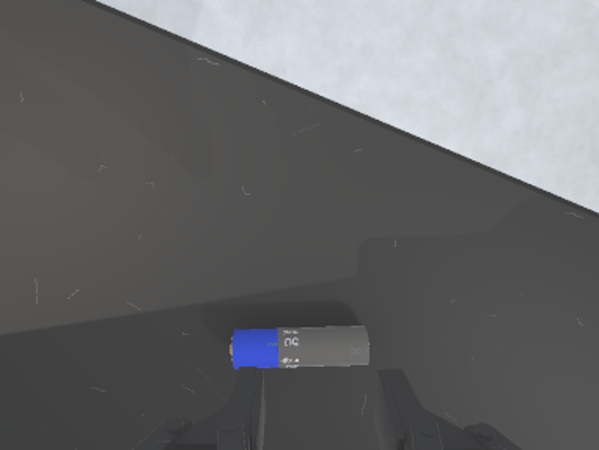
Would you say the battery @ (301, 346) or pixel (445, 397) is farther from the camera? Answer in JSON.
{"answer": "pixel (445, 397)"}

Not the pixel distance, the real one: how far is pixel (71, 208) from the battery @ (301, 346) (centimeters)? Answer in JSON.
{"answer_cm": 12.6}

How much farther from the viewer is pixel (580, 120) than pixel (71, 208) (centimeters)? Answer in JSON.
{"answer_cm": 74.3}

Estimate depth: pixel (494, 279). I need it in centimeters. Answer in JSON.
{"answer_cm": 21.8}

